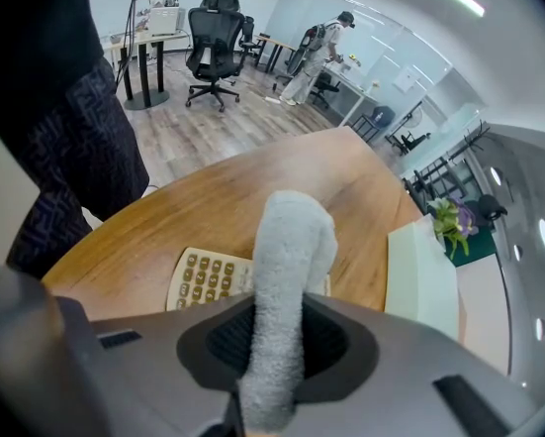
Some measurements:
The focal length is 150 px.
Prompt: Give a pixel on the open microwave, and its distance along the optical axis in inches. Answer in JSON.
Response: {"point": null, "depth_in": null}

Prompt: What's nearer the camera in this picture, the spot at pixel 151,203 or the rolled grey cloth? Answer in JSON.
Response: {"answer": "rolled grey cloth"}

